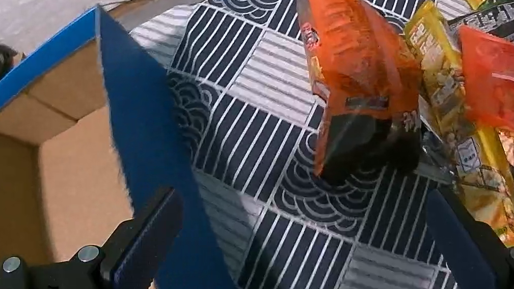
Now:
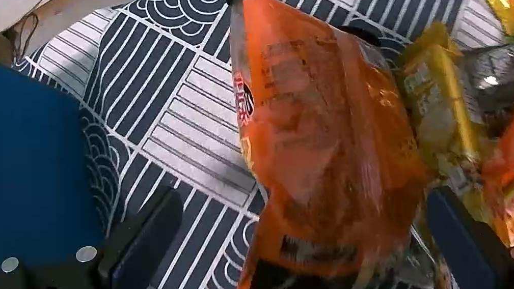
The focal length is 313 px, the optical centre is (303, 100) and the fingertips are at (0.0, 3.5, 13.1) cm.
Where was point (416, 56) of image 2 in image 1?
[415, 21]
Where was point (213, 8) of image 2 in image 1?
[273, 0]
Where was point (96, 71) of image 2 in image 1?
[184, 45]
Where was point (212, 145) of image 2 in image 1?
[280, 85]
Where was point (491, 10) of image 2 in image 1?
out of view
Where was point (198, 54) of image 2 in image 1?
[265, 29]
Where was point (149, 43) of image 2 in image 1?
[227, 23]
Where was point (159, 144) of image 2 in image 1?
[241, 86]
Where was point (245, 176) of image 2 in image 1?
[305, 104]
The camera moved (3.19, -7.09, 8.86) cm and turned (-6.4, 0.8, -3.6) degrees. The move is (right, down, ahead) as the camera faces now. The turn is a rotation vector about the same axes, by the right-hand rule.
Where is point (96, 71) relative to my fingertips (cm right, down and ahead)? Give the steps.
In image 1: (184, 45)
Lens distortion: too large to triangulate
Estimated depth: about 18.5 cm
Right of the camera: about -14.5 cm
Down from the camera: about -2.0 cm
Offset = (right, down, depth) - fingertips = (-14.5, -2.0, 18.5) - (0.0, 3.5, 13.1) = (-14.5, -5.5, 5.4) cm
Between the fingers? no
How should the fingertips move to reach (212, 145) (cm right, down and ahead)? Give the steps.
In image 1: (280, 85)
Lens distortion: small
Corrected for the turn = (280, 85) rotated by (6.4, -0.8, 3.6) degrees = (277, 48)
Disparity in y = 48 - 145 = -97 px
Pixels from centre = 48 - 100 = -52 px
Depth = (focal length * move down - pixels from centre * move ahead) / disparity = (313 * (-7.09) - (-52) * 8.86) / (-97) = (-2219.17 - (-460.72)) / (-97) = -1758.45 / (-97) = 18.1 cm
Right of the camera: about -5.4 cm
Down from the camera: about 2.7 cm
Offset = (right, down, depth) - fingertips = (-5.4, 2.7, 18.1) - (0.0, 3.5, 13.1) = (-5.4, -0.8, 5.0) cm
Between the fingers? no
